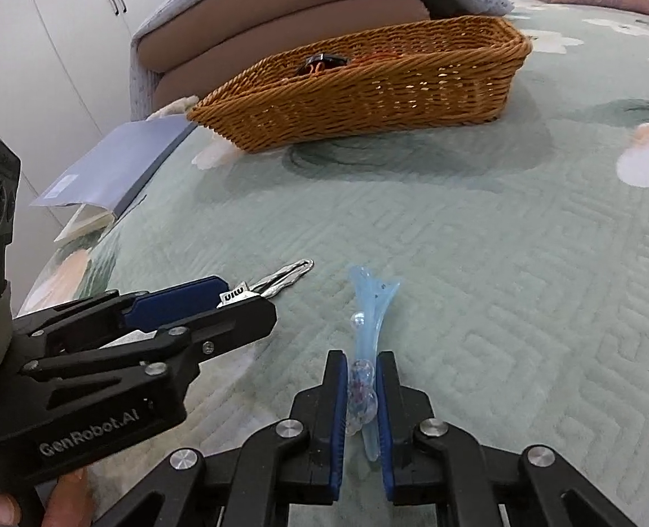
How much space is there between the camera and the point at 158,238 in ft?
0.888

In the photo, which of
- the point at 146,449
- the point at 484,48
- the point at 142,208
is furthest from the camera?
the point at 142,208

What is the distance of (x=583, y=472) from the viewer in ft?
0.230

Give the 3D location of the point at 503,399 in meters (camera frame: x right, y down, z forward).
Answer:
(0.060, 0.046, 0.099)

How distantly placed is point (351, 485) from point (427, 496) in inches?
1.83

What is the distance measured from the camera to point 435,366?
11.8 centimetres

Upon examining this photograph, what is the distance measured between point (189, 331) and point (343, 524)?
3.37 inches

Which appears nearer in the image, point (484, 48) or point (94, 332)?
point (94, 332)

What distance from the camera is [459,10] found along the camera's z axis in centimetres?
57.2

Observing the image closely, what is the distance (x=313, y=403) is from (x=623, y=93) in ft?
1.197

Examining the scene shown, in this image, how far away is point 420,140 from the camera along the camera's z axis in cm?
23.1

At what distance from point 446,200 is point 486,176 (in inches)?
1.25

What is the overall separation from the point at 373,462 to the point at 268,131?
26.3cm

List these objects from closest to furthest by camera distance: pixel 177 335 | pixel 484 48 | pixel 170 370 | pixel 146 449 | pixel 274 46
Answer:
pixel 170 370 → pixel 177 335 → pixel 146 449 → pixel 484 48 → pixel 274 46

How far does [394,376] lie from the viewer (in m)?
0.099

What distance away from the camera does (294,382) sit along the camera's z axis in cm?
13.6

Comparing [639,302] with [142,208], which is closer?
[639,302]

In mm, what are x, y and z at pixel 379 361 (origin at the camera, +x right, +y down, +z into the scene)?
(18, 32, 110)

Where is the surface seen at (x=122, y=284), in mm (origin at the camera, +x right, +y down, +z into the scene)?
(-163, 16, 244)

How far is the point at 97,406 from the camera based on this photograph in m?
0.073

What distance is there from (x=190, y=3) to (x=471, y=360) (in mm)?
763

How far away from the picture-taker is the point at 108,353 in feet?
0.326

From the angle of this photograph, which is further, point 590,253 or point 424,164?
point 424,164
